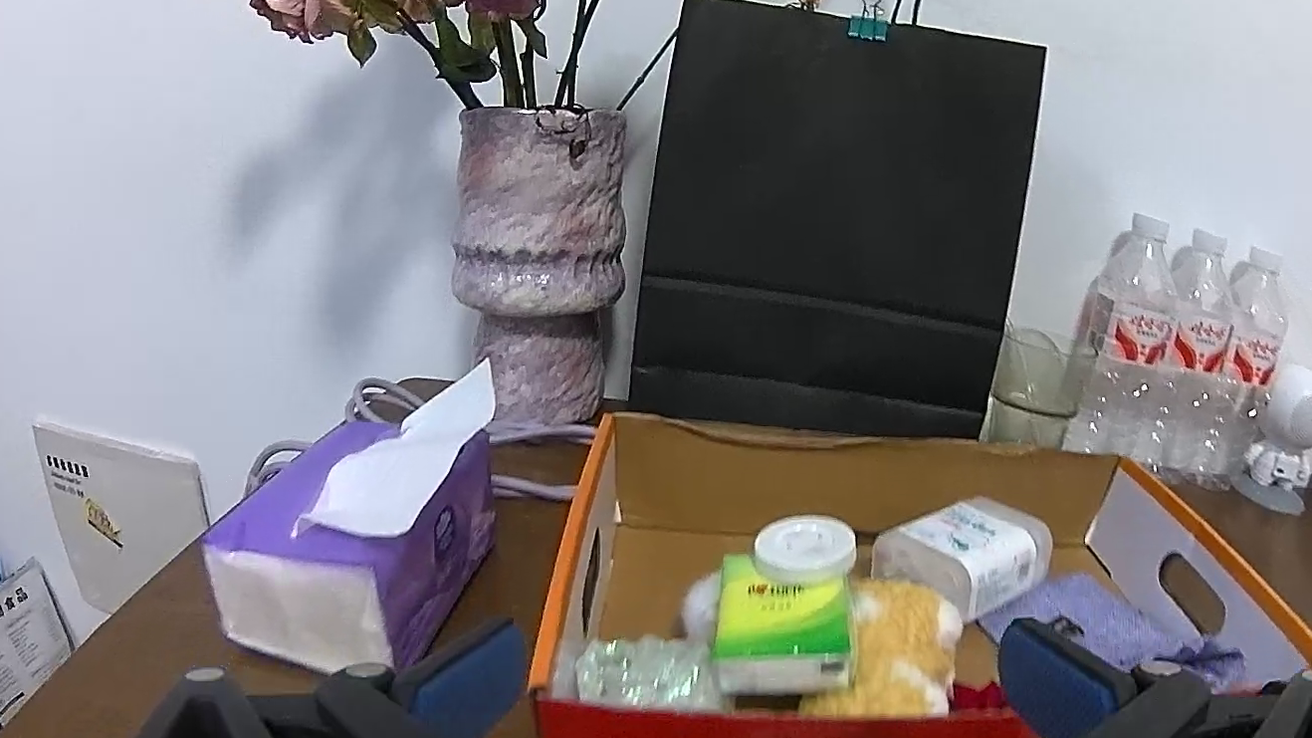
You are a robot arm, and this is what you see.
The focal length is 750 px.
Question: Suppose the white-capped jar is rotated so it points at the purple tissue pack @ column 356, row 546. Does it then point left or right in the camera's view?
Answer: Left

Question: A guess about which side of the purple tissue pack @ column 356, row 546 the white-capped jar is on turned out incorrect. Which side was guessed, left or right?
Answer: Left

